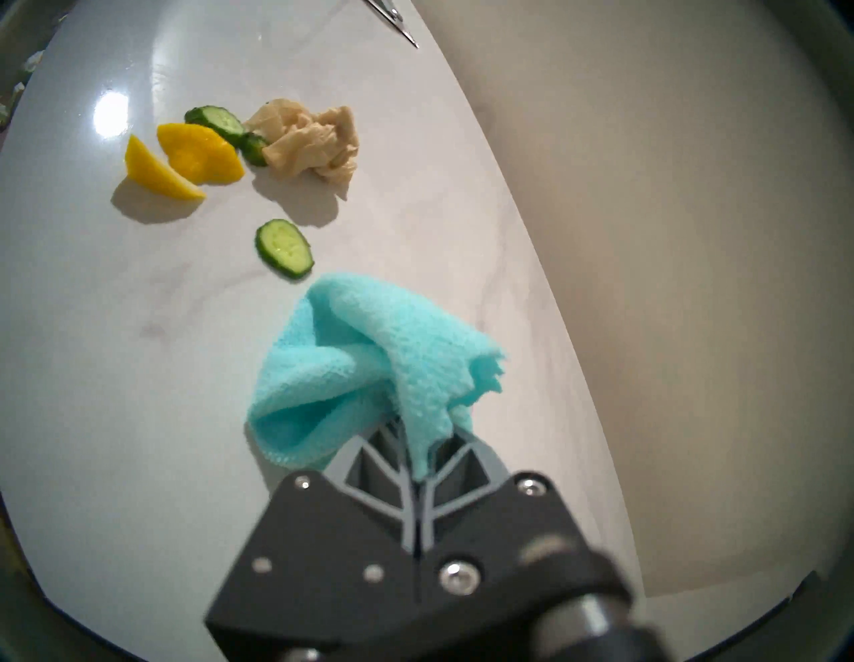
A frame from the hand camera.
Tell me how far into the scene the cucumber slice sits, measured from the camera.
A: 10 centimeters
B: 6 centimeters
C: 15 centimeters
C
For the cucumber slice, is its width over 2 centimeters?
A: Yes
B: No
A
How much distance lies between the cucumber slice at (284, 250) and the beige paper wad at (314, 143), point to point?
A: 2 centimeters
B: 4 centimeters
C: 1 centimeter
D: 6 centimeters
D
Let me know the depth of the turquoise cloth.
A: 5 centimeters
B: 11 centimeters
B
